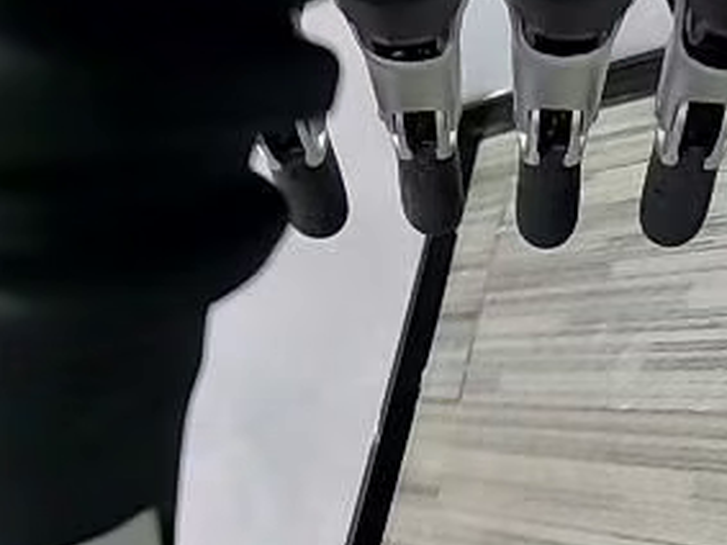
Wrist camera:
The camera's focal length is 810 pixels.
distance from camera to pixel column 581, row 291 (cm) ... 86.3
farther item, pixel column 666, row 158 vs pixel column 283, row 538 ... pixel column 283, row 538
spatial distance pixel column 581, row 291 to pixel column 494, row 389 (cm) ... 14.6
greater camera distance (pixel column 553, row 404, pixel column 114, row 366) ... pixel column 553, row 404
